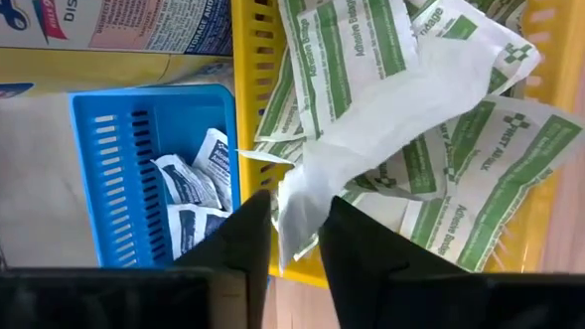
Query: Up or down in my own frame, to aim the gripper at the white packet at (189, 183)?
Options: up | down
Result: down
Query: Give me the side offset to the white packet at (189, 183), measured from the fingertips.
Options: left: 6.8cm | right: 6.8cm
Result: left: 6.8cm
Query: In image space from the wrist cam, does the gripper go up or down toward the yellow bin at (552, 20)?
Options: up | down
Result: up
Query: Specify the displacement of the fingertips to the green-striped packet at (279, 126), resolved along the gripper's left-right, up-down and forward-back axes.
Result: left: 0.6cm, then up: 1.9cm, then forward: 3.7cm
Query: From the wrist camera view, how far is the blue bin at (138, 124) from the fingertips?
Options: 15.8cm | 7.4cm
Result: 15.8cm
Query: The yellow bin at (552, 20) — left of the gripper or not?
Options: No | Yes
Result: No
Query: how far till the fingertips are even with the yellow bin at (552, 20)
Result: 0.7cm
